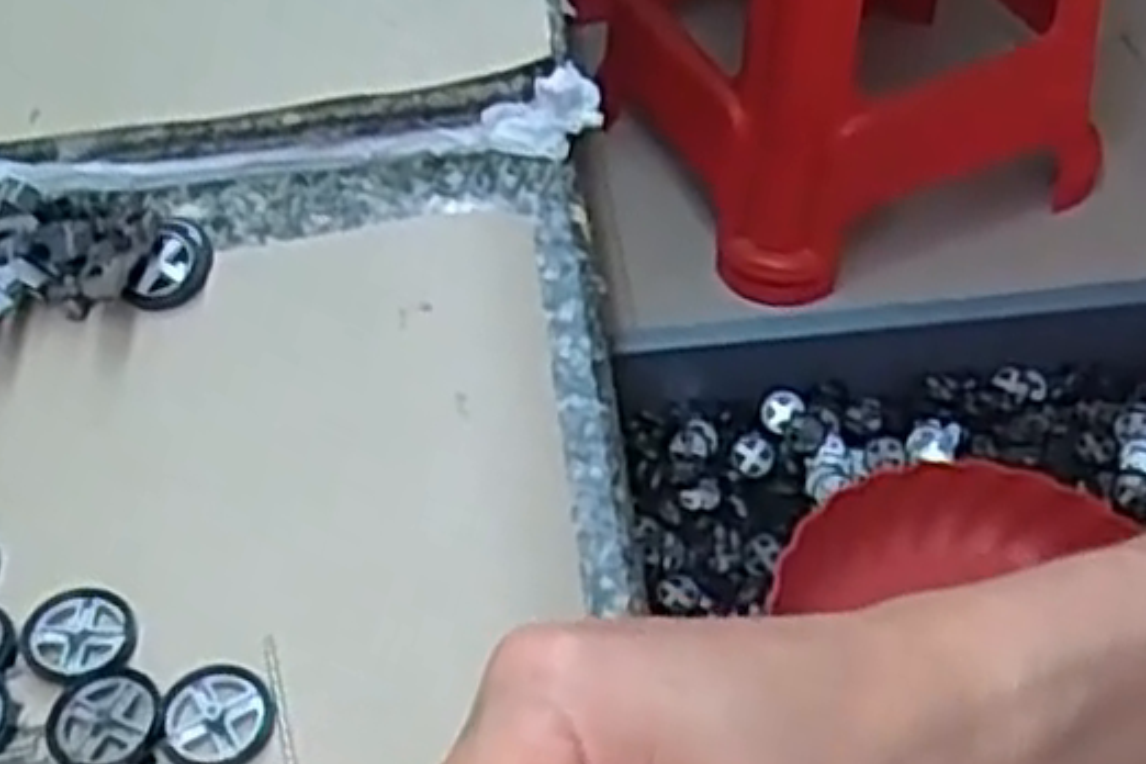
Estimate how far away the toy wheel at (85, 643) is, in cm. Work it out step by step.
Edges: (19, 637), (138, 637)
Actual size ≈ 3.0 cm
Size in the image = 138 − 19 = 119 px
Focal length ≈ 1520 px
Distance from the camera = focal length × actual size ÷ size in the image = 1520 × 3.0 ÷ 119 = 38.3 cm
